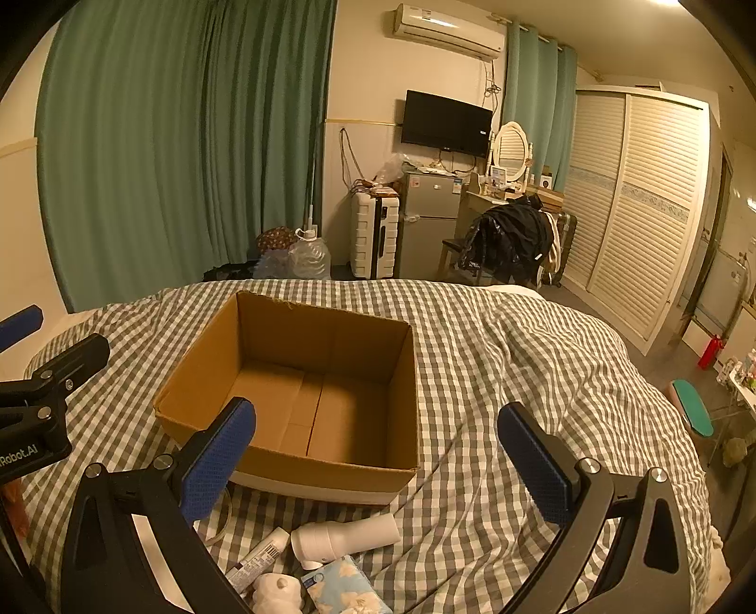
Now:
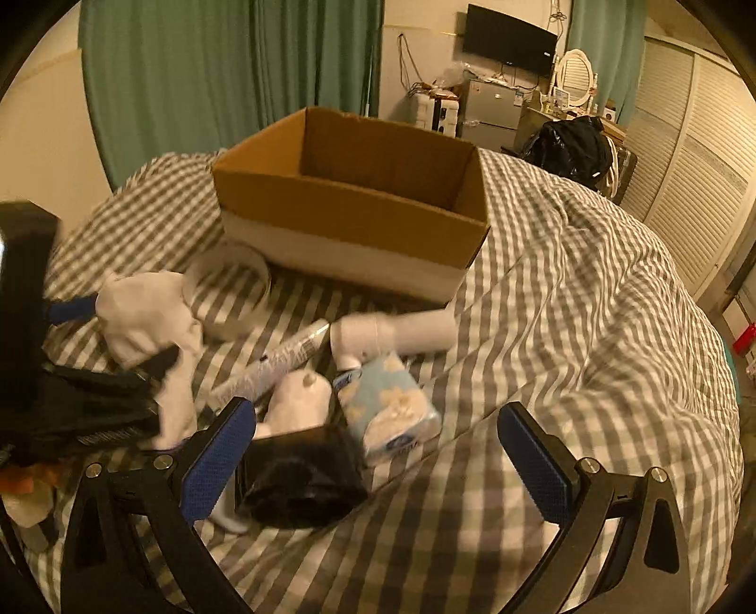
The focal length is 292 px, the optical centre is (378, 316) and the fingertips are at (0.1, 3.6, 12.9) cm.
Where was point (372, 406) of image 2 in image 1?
[337, 606]
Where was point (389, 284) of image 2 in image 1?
[335, 499]
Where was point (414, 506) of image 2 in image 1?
out of view
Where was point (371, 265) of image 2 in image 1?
[317, 493]
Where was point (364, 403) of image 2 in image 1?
[329, 603]
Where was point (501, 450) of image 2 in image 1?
out of view
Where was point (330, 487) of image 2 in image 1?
out of view
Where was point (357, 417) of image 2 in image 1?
[326, 611]
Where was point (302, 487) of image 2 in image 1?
out of view
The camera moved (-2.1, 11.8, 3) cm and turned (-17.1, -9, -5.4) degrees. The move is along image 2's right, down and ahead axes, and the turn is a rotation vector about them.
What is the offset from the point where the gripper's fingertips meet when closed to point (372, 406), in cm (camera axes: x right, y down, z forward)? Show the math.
Same point in image 1: (337, 606)
Lens distortion: too large to triangulate
Depth ≈ 17.4 cm
Right of the camera ≈ -0.4 cm
Down from the camera ≈ 5.6 cm
From the fingertips = (right, down, depth) - fingertips = (-0.4, 5.6, 17.4) - (0.1, 3.6, 12.9) = (-0.5, 2.0, 4.5) cm
If I closed now, would that point be between the fingertips? no
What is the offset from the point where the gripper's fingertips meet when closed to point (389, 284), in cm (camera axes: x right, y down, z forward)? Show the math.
Same point in image 1: (335, 499)
Lens distortion: too large to triangulate
Depth ≈ 23.9 cm
Right of the camera = (x - centre x) · depth / focal length = (389 - 378) · 23.9 / 292 = 0.9 cm
Down from the camera = (y - centre y) · depth / focal length = (284 - 316) · 23.9 / 292 = -2.6 cm
From the fingertips = (right, down, depth) - fingertips = (0.9, -2.6, 23.9) - (0.1, 3.6, 12.9) = (0.8, -6.2, 11.0) cm
If I closed now, would that point be between the fingertips? no
